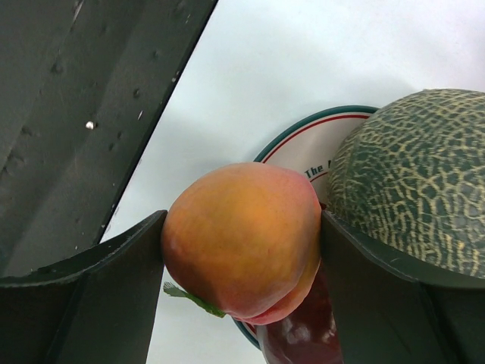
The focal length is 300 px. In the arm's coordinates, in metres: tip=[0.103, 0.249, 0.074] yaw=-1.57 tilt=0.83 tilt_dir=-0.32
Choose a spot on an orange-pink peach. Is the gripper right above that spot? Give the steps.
Orange-pink peach: pixel (241, 235)
Where the gripper would land: (243, 217)
Error right in the image ~ -0.017 m
Error up in the image ~ 0.006 m, ignoring height (the point only appears below the landing spot because of the viewpoint)
Image right, in the arm's axes = (cos(yaw), sin(yaw)) = (cos(-1.57), sin(-1.57)) = (0.001, -1.000)
Image up, in the arm's axes = (-sin(yaw), cos(yaw)) = (1.000, 0.001)
Move = error right * image right + error up * image up = -0.017 * (0.001, -1.000) + 0.006 * (1.000, 0.001) = (0.006, 0.017) m
Goal = tip + move = (0.103, 0.249) + (0.006, 0.017) = (0.109, 0.266) m
Length of the move = sqrt(0.006**2 + 0.017**2) = 0.018 m
Lined up (within 0.02 m)? 0.018 < 0.02, so yes
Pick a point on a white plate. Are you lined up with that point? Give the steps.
White plate: pixel (296, 142)
Where the gripper would land: (243, 217)
Error right in the image ~ 0.050 m
Error up in the image ~ 0.038 m
Image right, in the arm's axes = (cos(yaw), sin(yaw)) = (cos(-1.57), sin(-1.57)) = (0.001, -1.000)
Image up, in the arm's axes = (-sin(yaw), cos(yaw)) = (1.000, 0.001)
Move = error right * image right + error up * image up = 0.050 * (0.001, -1.000) + 0.038 * (1.000, 0.001) = (0.038, -0.050) m
Goal = tip + move = (0.103, 0.249) + (0.038, -0.050) = (0.141, 0.199) m
Length of the move = sqrt(0.038**2 + (-0.050)**2) = 0.063 m
Lined up (within 0.02 m)? 0.063 >= 0.02, so no
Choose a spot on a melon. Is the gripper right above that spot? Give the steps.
Melon: pixel (417, 178)
Where the gripper would land: (243, 217)
Error right in the image ~ 0.068 m
Error up in the image ~ 0.021 m
Image right, in the arm's axes = (cos(yaw), sin(yaw)) = (cos(-1.57), sin(-1.57)) = (0.001, -1.000)
Image up, in the arm's axes = (-sin(yaw), cos(yaw)) = (1.000, 0.001)
Move = error right * image right + error up * image up = 0.068 * (0.001, -1.000) + 0.021 * (1.000, 0.001) = (0.021, -0.068) m
Goal = tip + move = (0.103, 0.249) + (0.021, -0.068) = (0.124, 0.181) m
Length of the move = sqrt(0.021**2 + (-0.068)**2) = 0.071 m
Lined up (within 0.02 m)? 0.071 >= 0.02, so no
